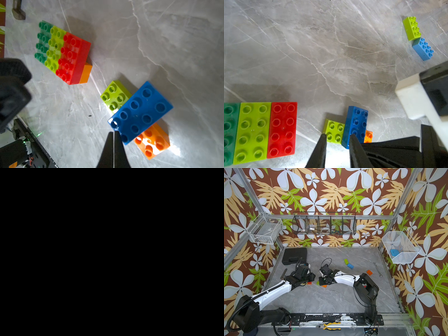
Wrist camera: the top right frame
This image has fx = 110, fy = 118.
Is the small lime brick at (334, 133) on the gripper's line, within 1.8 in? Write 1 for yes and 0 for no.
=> 0
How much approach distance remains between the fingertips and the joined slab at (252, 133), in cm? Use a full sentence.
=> The along-axis distance from the fingertips to the joined slab at (252, 133) works out to 2.2 cm.
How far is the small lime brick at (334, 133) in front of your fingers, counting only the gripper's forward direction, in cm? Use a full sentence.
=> The forward distance from the fingertips along the gripper's pointing direction to the small lime brick at (334, 133) is 6.1 cm.
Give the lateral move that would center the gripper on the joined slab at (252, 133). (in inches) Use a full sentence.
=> In the left-right direction, the joined slab at (252, 133) is displaced from the claw by 3.9 in left.
